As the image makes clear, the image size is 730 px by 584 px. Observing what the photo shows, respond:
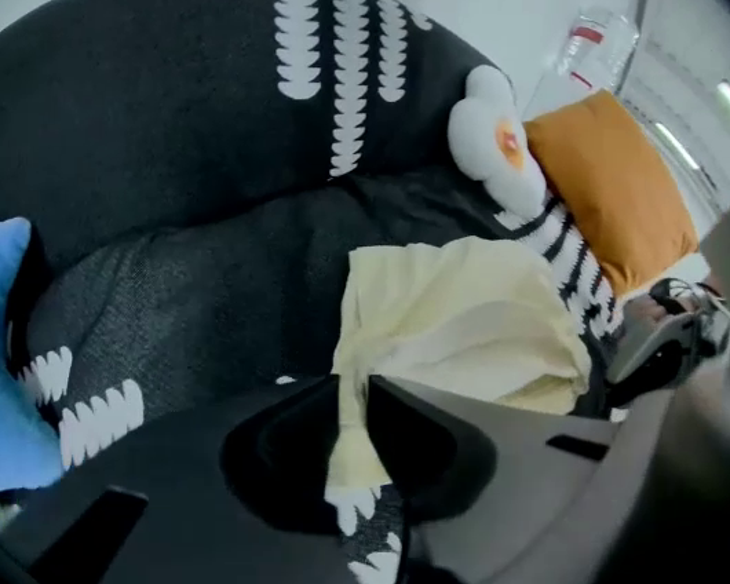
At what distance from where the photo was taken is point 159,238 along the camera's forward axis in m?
0.152

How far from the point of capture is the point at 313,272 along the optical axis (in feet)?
0.627

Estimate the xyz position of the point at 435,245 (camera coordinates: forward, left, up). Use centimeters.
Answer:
(25.3, -9.0, 5.8)

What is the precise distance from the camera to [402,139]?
0.922 ft

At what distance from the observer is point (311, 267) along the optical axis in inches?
7.59

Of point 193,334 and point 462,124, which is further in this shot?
point 462,124

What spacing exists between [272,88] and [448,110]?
31.1 centimetres

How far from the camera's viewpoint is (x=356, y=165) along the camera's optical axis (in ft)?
0.896

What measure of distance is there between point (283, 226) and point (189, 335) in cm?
14.0

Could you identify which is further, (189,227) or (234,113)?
(189,227)

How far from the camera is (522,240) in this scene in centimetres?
31.5

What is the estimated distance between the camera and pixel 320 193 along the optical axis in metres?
0.246

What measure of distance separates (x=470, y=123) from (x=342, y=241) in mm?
333

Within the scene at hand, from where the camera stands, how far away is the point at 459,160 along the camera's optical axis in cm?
32.9

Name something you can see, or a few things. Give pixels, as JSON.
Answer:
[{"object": "shorts", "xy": [470, 325]}]

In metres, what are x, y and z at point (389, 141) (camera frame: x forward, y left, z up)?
(0.270, -0.040, 0.228)

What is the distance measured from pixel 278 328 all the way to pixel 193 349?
0.069m

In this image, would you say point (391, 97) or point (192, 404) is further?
point (391, 97)
